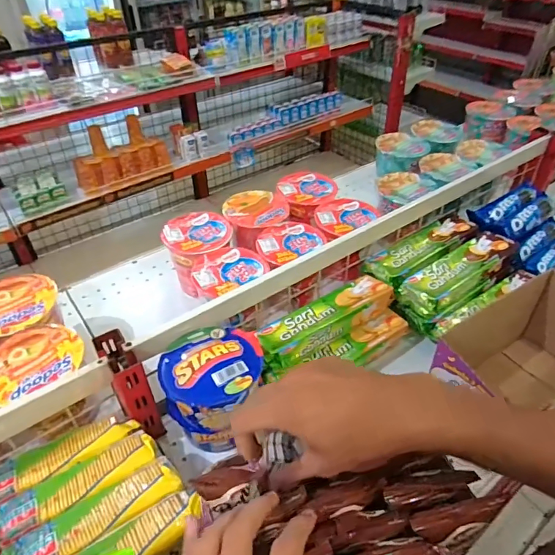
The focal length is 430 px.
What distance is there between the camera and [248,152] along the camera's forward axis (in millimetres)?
1865

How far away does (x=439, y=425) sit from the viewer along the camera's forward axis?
0.271 metres

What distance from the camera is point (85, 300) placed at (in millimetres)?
697

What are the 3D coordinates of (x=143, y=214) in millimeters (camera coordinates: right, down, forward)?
(-656, -311, 2123)

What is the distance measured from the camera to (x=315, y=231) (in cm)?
65.8

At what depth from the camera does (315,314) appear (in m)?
0.574

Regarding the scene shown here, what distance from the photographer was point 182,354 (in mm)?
474

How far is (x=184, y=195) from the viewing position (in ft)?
7.383

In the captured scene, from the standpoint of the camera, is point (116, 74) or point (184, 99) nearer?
point (116, 74)

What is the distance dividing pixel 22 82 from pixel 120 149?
356 mm

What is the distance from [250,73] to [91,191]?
81.7cm

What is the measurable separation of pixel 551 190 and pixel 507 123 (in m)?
0.207

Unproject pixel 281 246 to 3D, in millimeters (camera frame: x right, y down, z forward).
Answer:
(6, -45, 629)

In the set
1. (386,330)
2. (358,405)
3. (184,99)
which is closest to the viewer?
(358,405)

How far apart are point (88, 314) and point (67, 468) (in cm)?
29.3

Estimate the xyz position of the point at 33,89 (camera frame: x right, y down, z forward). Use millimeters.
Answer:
(-780, -600, 1381)

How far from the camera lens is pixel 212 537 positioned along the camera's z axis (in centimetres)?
27.2

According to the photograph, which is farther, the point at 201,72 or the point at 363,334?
the point at 201,72

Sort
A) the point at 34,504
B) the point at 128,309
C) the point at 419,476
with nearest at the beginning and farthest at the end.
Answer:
1. the point at 419,476
2. the point at 34,504
3. the point at 128,309

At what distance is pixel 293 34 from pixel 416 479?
1866mm

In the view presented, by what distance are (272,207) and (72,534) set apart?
1.648ft

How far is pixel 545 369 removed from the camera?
59.7 cm

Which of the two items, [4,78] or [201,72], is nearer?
[4,78]
